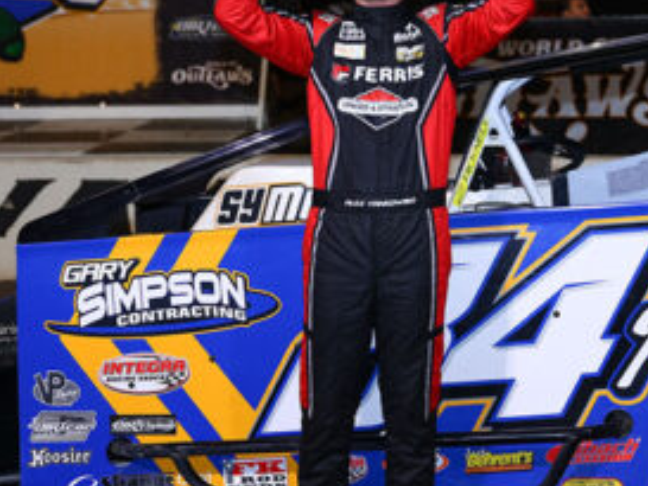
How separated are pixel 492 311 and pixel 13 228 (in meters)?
5.38

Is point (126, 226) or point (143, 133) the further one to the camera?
point (143, 133)

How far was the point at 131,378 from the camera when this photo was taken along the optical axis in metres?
5.30

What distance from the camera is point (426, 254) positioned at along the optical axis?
4946 mm

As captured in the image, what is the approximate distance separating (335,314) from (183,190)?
957 millimetres

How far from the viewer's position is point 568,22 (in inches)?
369

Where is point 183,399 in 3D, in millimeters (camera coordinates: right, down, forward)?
(-402, 453, 5270)

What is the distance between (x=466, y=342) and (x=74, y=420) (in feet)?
3.82

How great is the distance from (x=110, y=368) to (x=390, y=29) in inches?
50.6

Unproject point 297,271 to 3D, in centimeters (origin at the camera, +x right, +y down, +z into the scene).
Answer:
(-7, 8, 517)

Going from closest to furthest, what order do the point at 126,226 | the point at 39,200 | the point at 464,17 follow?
the point at 464,17 → the point at 126,226 → the point at 39,200

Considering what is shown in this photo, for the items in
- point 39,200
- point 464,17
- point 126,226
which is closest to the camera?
point 464,17

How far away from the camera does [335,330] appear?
16.3ft

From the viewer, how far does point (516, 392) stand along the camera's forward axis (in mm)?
5153

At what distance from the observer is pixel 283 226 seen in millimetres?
5203

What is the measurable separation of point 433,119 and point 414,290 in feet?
1.57

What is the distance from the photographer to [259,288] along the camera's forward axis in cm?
520

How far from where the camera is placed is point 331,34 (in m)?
5.06

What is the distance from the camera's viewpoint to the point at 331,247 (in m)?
4.97

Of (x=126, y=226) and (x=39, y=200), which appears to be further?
(x=39, y=200)

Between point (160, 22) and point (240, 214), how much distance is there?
5900 millimetres

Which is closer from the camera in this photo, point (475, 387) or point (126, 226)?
point (475, 387)

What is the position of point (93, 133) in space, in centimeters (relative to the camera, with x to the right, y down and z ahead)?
(-141, -67, 1125)
